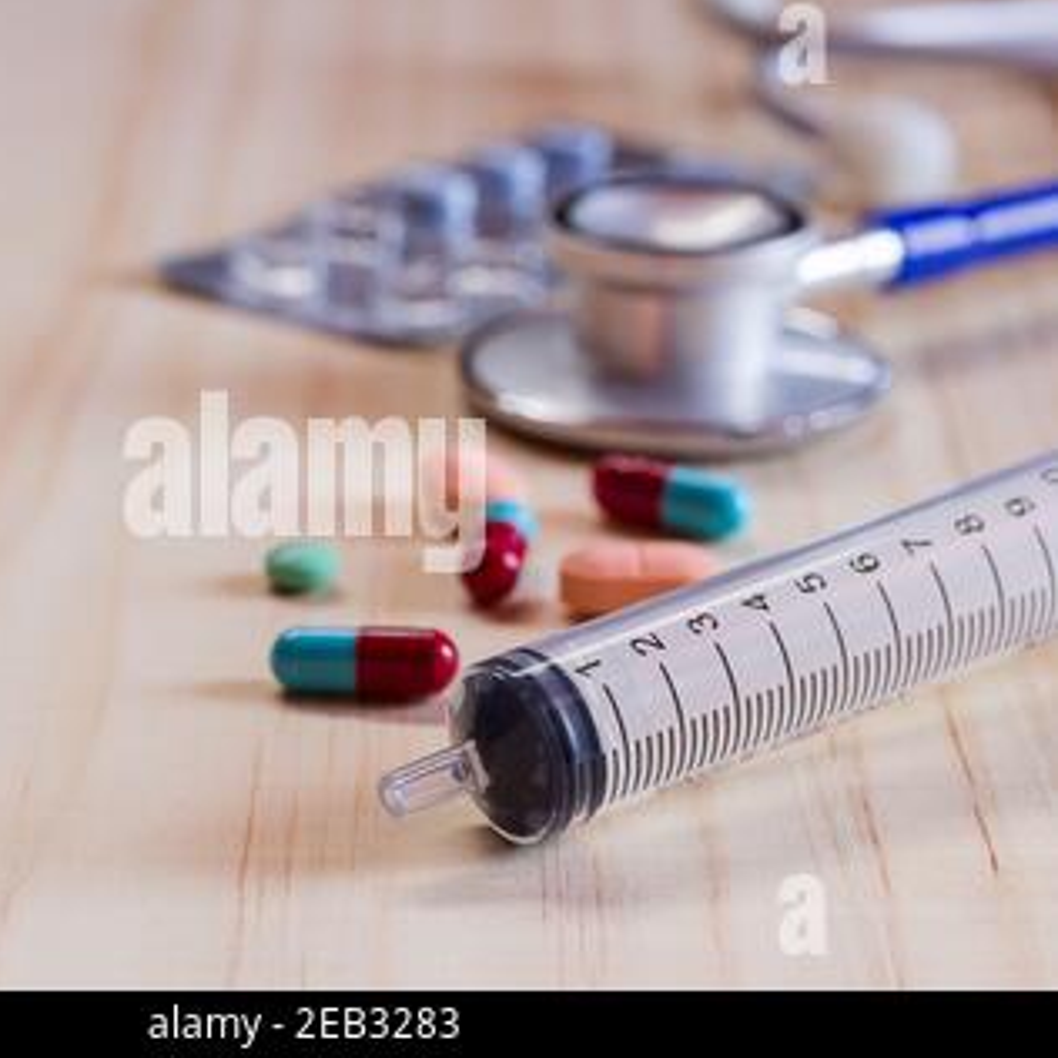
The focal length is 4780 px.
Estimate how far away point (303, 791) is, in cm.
44.3
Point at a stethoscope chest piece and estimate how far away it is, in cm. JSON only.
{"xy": [667, 410], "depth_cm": 52.1}
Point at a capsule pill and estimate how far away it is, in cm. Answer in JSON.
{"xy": [363, 661], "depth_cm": 45.6}
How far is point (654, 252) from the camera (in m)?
0.517
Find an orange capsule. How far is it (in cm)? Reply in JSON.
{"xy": [627, 574], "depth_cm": 47.3}
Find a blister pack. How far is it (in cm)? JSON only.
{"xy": [416, 239], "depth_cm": 58.2}
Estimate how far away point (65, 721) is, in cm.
45.3
